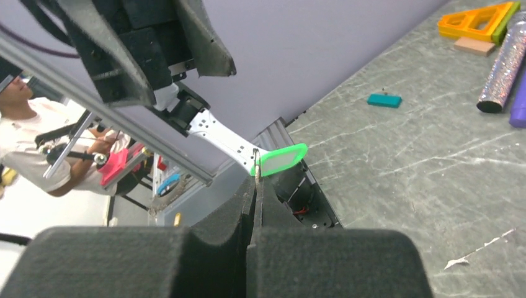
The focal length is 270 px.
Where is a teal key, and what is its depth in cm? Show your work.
Position in the image: (384, 100)
Edges: (367, 98), (400, 102)
Apparent size = √((400 - 367)² + (102 - 98)²) = 33 px
Physical size ≈ 7.8 cm
Distance = focal length · physical size / apparent size = 270 · 7.8 / 33 = 63.8 cm
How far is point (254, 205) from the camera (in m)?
0.10
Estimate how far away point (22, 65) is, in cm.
53.3
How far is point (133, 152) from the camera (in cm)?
130.8
